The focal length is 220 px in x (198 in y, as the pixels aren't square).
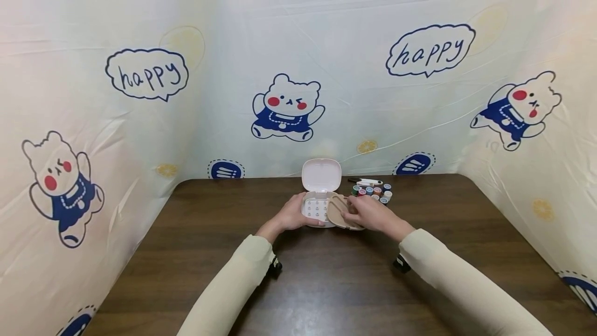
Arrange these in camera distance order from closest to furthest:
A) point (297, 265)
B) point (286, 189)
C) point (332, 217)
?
point (297, 265)
point (332, 217)
point (286, 189)

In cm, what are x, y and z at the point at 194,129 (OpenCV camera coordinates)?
(-31.4, -11.7, 61.2)

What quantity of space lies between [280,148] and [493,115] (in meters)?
0.63

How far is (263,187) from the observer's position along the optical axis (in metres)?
0.75

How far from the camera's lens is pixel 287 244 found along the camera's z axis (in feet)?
1.86

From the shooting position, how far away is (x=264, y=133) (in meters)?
0.63

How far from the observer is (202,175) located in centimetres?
76.5

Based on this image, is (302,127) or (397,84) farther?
(302,127)

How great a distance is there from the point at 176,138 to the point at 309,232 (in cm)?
46.9

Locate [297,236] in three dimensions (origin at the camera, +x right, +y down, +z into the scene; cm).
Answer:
(-2.4, 20.6, 59.1)

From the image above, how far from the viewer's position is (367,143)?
670 millimetres

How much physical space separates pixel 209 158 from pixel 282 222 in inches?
15.05

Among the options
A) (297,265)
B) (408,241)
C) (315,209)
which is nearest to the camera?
(408,241)

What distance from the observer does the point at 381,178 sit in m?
0.80

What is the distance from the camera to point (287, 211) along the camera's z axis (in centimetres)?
52.7

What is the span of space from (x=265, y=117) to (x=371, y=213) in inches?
15.11

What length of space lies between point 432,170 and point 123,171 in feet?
3.10

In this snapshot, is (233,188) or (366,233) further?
(233,188)

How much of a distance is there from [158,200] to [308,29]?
2.254 feet

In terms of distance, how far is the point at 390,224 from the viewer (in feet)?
1.55

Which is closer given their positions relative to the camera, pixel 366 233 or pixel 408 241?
pixel 408 241

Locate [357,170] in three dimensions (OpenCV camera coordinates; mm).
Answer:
(170, 12, 742)

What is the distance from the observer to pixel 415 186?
76.0cm
